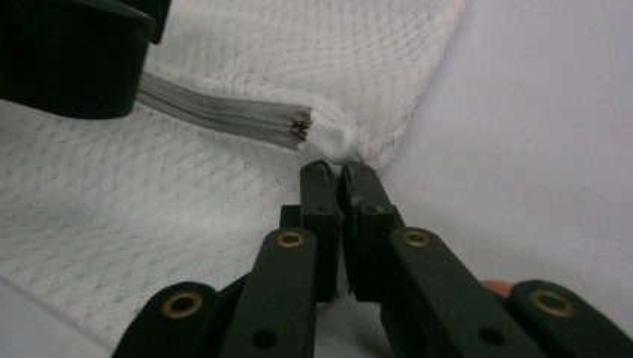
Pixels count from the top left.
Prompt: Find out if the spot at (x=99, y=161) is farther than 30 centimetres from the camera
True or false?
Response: false

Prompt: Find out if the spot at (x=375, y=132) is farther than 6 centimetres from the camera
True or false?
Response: true

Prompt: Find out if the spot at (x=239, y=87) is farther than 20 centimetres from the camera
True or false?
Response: false

